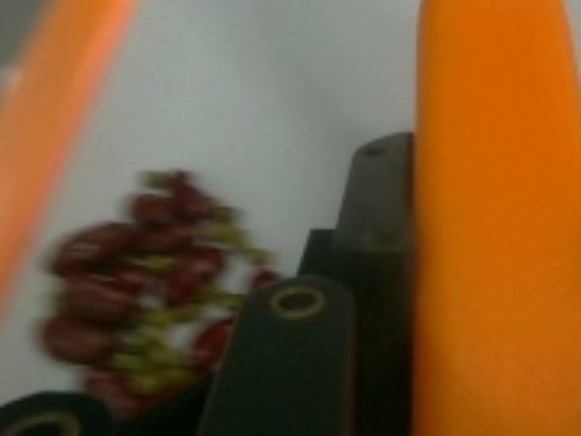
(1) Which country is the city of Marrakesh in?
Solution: Morocco
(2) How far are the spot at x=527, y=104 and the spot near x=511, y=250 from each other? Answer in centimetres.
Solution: 2.2
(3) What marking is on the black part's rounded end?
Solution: It has a brass-coloured ring around a dark centre.
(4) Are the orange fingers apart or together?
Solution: Apart
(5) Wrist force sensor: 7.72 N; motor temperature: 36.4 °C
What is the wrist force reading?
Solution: The wrist force sensor reads 7.72 N.
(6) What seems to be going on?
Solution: Reaching towards a cluster of dark red and green items, perhaps to grasp it
